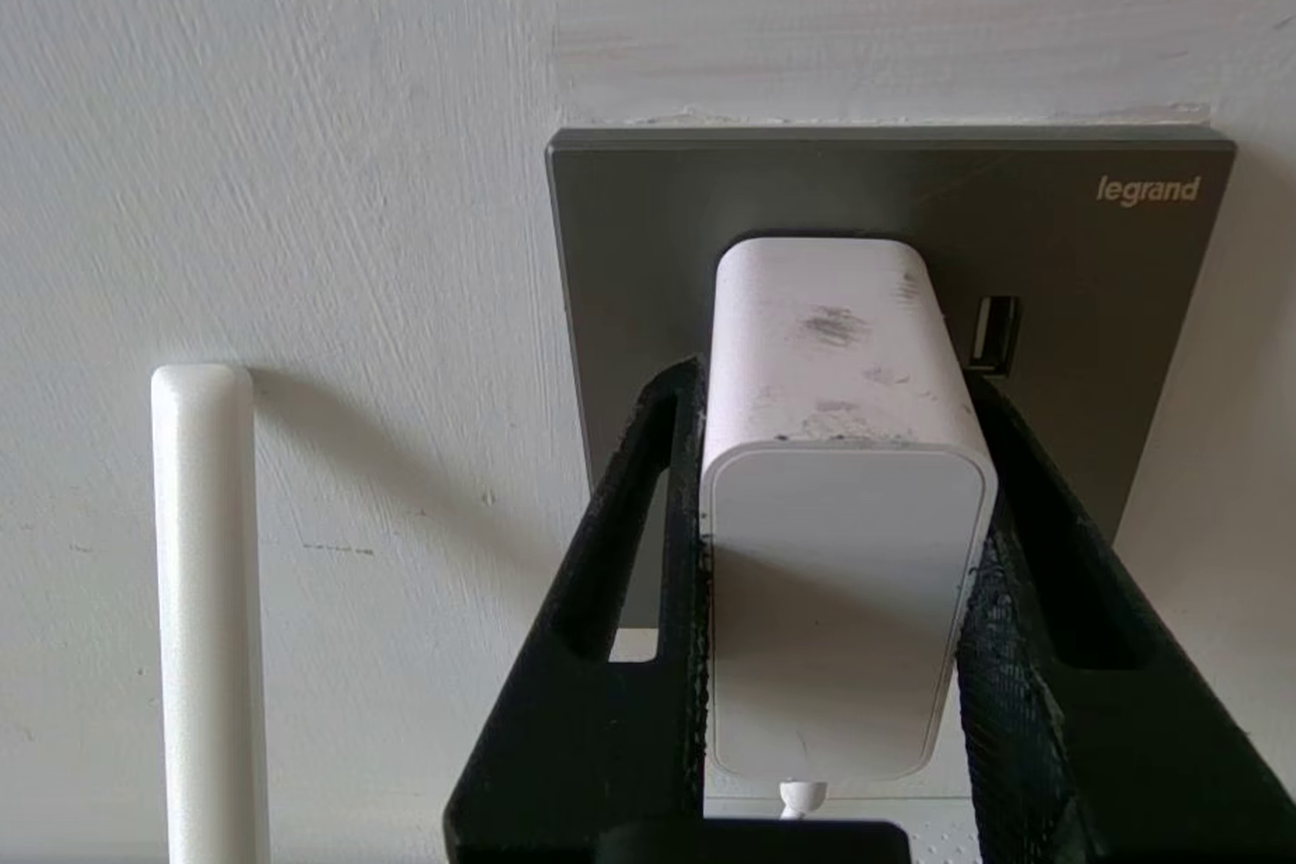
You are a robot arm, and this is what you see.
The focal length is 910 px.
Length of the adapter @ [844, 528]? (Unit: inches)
About 2.8 inches.
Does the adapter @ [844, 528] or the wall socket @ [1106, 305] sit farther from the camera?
The wall socket.
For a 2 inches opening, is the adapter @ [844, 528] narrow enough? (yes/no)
Yes.
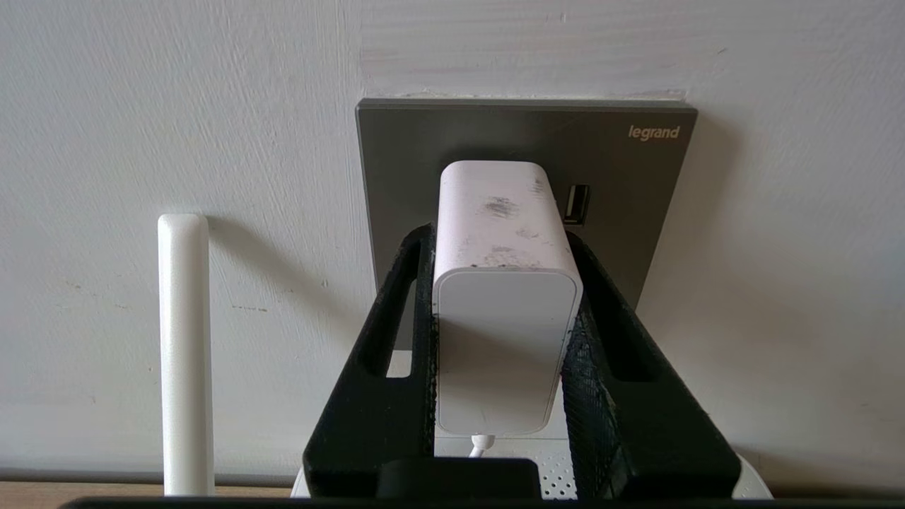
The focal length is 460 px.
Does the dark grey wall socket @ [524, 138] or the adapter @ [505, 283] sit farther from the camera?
The dark grey wall socket.
